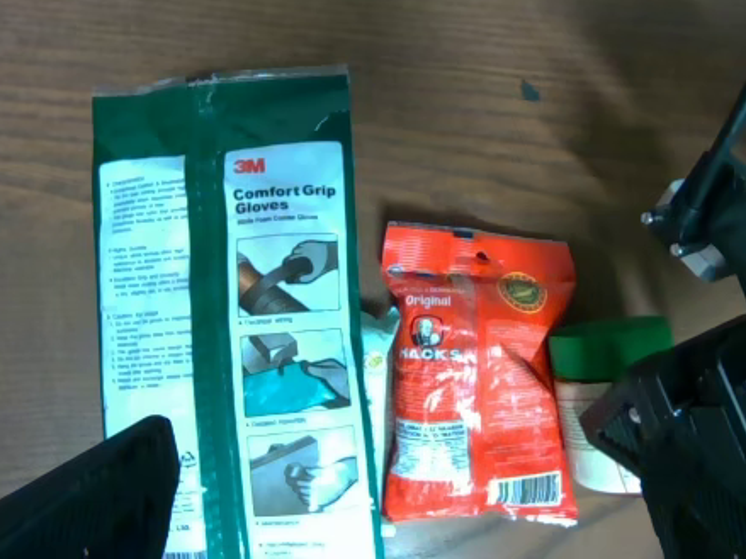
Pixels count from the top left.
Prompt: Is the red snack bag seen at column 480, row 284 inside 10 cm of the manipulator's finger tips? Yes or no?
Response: No

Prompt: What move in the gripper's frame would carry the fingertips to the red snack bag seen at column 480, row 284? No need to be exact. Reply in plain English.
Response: The hand-frame displacement from the fingertips to the red snack bag seen at column 480, row 284 is 4 cm right, 8 cm down and 19 cm forward.

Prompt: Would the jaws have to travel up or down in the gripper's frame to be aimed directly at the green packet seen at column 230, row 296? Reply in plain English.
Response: To aim directly at the green packet seen at column 230, row 296, the end effector must shift, in its own frame, down.

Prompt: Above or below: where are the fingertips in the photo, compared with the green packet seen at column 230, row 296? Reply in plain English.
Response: The fingertips appear below the green packet seen at column 230, row 296 in the photo.

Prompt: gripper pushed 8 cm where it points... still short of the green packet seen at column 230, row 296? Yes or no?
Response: Yes

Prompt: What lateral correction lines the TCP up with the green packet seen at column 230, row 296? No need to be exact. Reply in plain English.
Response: Measured left/right from the fingertips, the green packet seen at column 230, row 296 sits 9 cm left.

